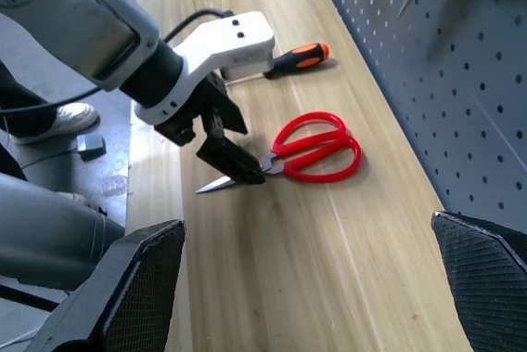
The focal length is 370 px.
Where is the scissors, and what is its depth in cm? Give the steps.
Position in the image: (327, 143)
Edge pixels: (275, 138), (361, 156)
Size in the image = √((361 - 275)² + (156 - 138)²) = 88 px
True size ≈ 8.9 cm
Distance from the camera = focal length · true size / size in the image = 370 · 8.9 / 88 = 37.4 cm
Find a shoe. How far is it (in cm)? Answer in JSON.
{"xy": [75, 117], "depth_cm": 128.2}
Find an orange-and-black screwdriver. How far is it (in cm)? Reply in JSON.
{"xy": [302, 58], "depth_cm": 44.2}
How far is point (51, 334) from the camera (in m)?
0.06
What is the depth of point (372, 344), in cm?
26.8
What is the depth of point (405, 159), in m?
0.36
